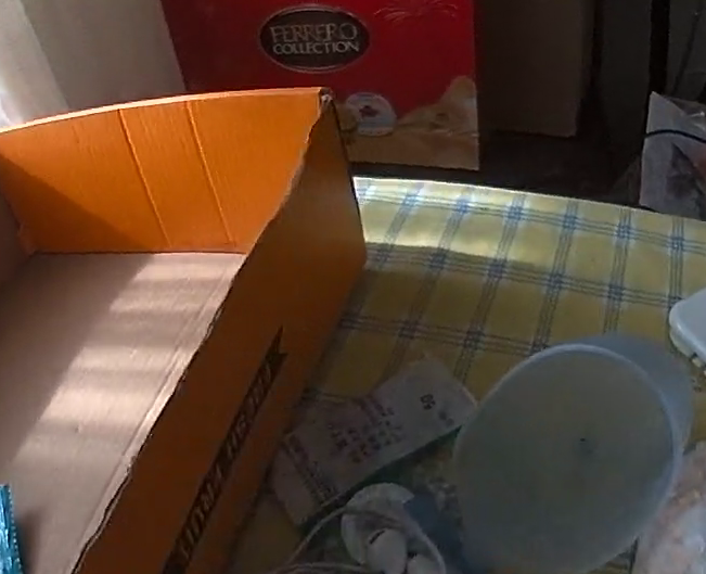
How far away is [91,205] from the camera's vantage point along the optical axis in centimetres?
36.5

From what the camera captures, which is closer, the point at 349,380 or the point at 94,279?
the point at 349,380

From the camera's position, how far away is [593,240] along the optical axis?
0.338 m

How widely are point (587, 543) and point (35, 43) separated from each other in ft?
1.631

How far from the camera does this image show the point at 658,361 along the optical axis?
0.199 meters

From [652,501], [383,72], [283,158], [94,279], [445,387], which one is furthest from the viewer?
[383,72]

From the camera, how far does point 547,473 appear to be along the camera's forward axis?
20.6cm

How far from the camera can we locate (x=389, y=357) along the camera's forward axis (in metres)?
0.297

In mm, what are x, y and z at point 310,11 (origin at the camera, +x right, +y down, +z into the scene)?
(-46, -281, 636)

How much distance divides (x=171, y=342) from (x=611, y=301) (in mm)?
213

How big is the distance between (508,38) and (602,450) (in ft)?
1.938

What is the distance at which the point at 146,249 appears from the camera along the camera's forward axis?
1.233 ft

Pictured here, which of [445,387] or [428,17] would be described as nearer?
[445,387]

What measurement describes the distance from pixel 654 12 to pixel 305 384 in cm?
75.7

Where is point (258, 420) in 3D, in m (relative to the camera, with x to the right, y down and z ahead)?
(-0.034, 0.047, 0.234)

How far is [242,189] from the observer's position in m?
0.326

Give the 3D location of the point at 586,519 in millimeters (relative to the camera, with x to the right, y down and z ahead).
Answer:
(75, 73, 197)

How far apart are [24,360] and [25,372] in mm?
10

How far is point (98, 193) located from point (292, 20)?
37.1cm

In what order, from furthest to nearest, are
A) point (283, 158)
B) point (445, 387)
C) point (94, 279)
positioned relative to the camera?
point (94, 279) > point (283, 158) > point (445, 387)

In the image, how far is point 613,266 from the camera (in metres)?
0.322

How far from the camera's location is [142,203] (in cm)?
35.4

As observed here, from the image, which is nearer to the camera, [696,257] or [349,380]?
[349,380]
